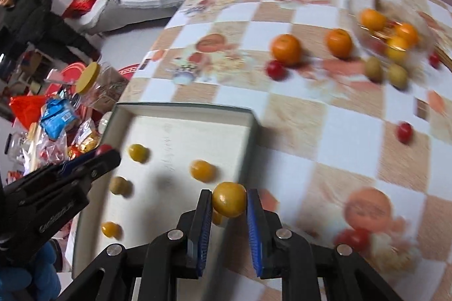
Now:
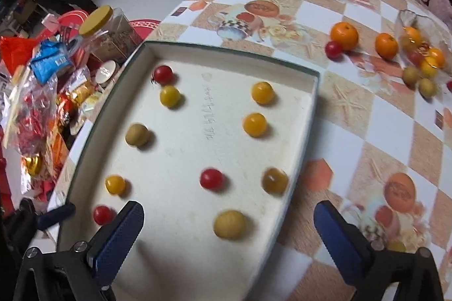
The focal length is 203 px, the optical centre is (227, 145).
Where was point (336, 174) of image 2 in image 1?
[281, 203]
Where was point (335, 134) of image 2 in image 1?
[279, 161]
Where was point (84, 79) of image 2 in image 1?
[89, 131]
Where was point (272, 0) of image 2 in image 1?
[220, 31]
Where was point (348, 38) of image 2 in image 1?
[288, 52]
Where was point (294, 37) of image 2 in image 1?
[238, 66]
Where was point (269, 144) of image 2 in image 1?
[215, 185]
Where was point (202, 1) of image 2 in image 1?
[161, 50]
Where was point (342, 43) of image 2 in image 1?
[284, 59]
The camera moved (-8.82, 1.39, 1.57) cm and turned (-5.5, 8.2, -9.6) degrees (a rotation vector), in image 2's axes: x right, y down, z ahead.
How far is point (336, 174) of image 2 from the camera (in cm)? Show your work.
Match in image 1: (281, 203)
Lens distortion: too large to triangulate
Depth ≈ 17.2 cm
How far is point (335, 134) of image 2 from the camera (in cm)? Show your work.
Match in image 1: (279, 161)
Lens distortion: too large to triangulate
Depth ≈ 18.3 cm
